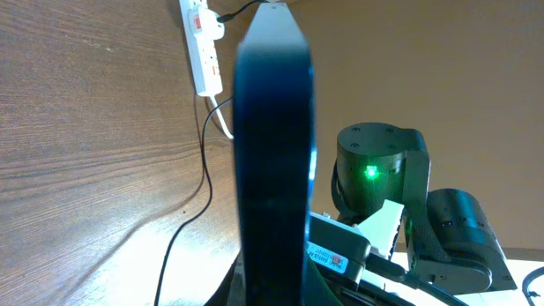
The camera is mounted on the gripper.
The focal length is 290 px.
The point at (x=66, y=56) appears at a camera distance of 0.331 metres.
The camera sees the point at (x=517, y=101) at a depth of 0.691 metres.
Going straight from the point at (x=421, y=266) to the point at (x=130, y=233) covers 0.346 metres.
